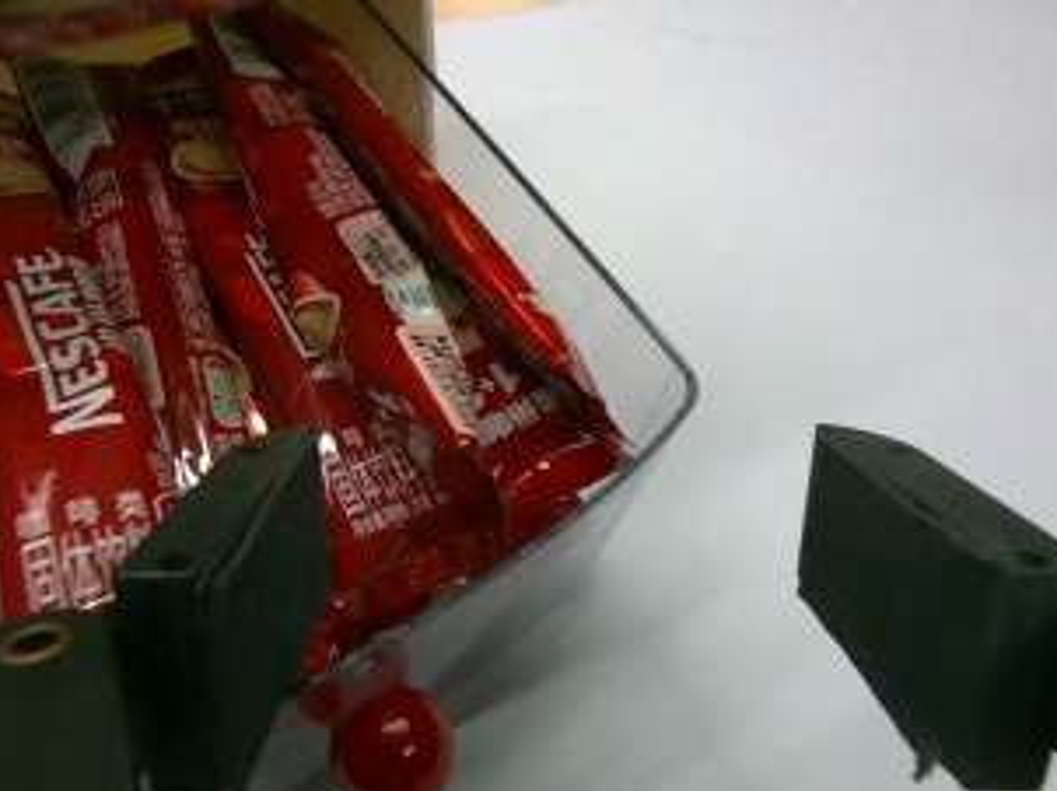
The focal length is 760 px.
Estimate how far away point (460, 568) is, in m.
0.11
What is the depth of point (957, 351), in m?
0.21
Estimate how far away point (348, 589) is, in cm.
10.4
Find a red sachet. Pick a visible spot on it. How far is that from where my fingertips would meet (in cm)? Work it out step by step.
Where the fingertips would meet: pixel (576, 463), depth: about 11.2 cm
Red sachet: pixel (82, 96), depth: about 14.9 cm
Forward = object depth - fingertip depth = 14.9 - 11.2 = 3.7 cm
Right of the fingertips: about -9.4 cm
Down from the fingertips: about -7.0 cm
Distance = sqrt(forward^2 + right^2 + down^2) = sqrt(3.7^2 + (-9.4)^2 + (-7.0)^2) = 12.3 cm
